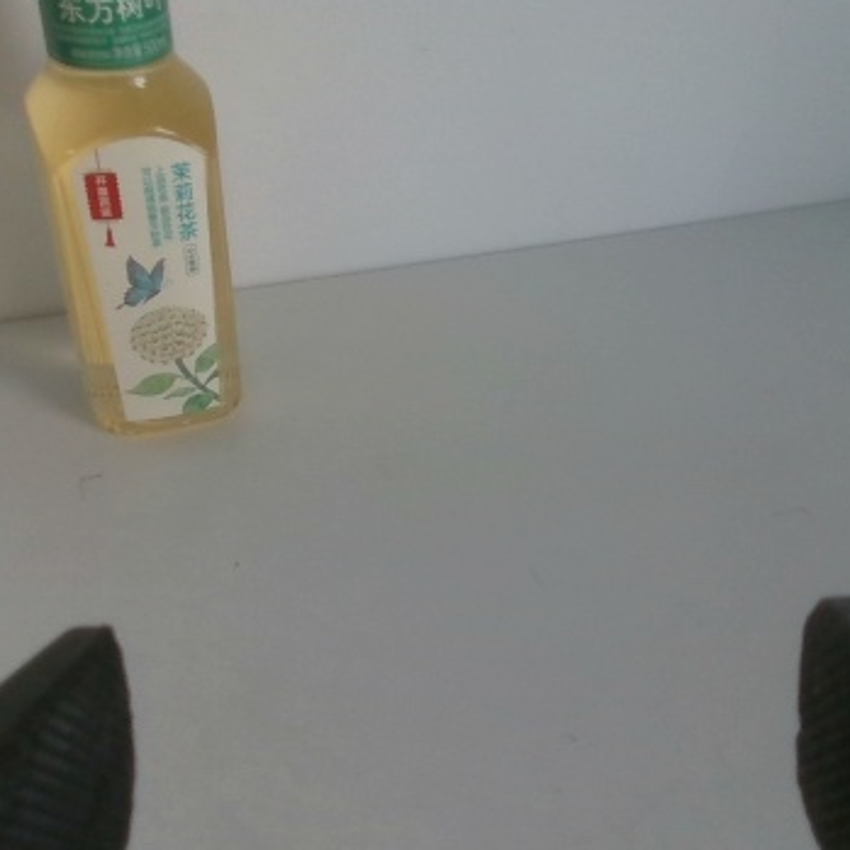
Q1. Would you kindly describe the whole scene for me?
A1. A clear bottle of yellowish drink with a green band near the top stands on a plain light surface, close to a pale wall. Its label has Chinese writing, a blue butterfly and a pale round flower with green leaves. Two dark, ridged gripper fingers reach in from the lower left and lower right, and the space between them is empty.

Q2. Give the straight-line distance between the bottle near (132, 217) and the tool tip. [millimeters] No need to be exact. Say it as you would aloud.
A2. Three hundred five millimetres.

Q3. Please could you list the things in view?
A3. Bottle, two gripper fingers, light surface, pale wall

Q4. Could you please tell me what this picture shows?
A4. The picture shows a bottle of pale yellow drink standing on a light grey surface, with dark gripper fingers at the lower edges.

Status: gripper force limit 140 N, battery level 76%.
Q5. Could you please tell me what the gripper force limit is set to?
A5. 140 N

